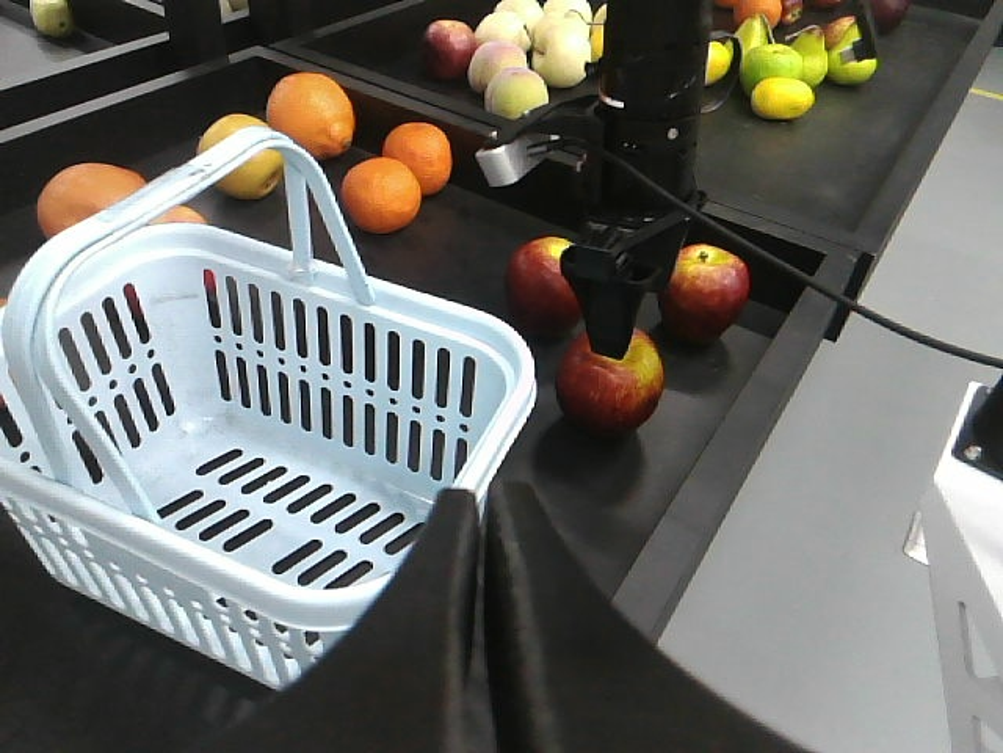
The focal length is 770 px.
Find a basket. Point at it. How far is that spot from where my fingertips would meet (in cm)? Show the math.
Where the fingertips would meet: at (483, 532), depth ~ 12.0 cm
Basket: at (238, 416), depth ~ 54.8 cm
Ahead = object depth - fingertip depth = 54.8 - 12.0 = 42.8 cm
Right of the fingertips ~ -17.2 cm
Down from the fingertips ~ 2.4 cm
Straight-line distance = sqrt(ahead**2 + right**2 + down**2) = sqrt(42.8**2 + (-17.2)**2 + 2.4**2) = 46.2 cm
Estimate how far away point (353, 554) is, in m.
0.482
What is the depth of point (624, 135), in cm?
41.3
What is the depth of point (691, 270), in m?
0.624
